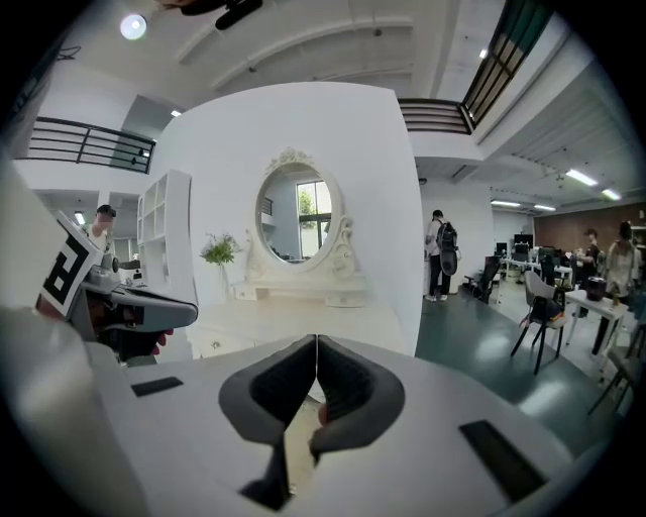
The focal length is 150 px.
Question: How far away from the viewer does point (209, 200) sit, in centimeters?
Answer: 111.0 cm

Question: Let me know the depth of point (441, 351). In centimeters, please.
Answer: 121.8 cm

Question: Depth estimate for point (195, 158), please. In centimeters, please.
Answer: 117.2 cm

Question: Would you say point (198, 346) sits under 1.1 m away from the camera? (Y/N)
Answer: Y

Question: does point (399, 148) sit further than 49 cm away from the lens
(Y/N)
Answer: Y

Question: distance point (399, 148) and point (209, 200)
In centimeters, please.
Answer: 145.6 cm

